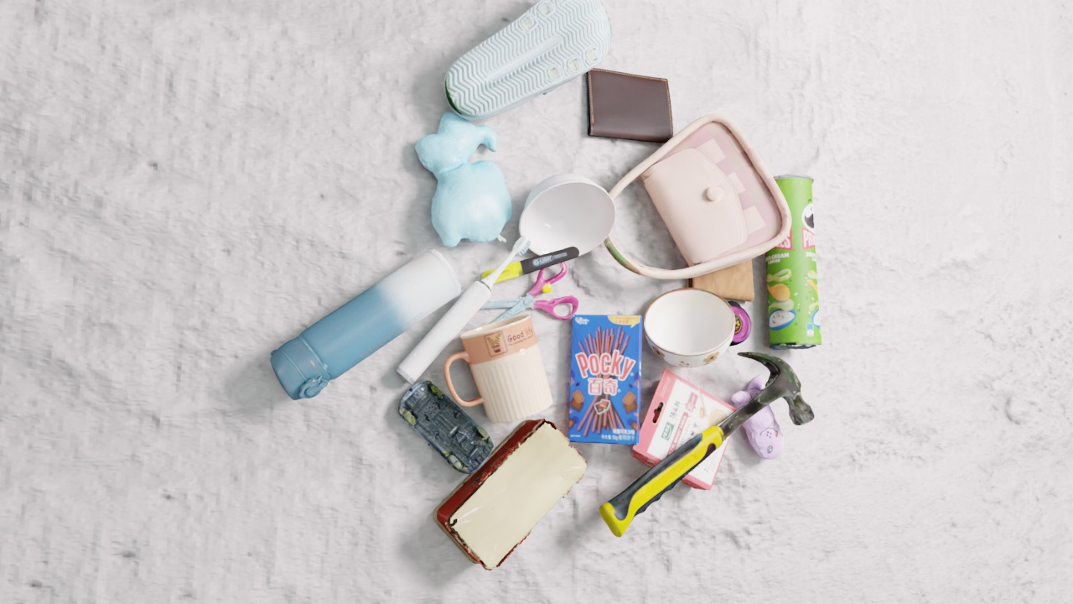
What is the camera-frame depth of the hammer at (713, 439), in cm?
94.9
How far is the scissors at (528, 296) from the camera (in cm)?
94.3
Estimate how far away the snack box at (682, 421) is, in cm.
98.2
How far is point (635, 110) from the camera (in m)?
1.015
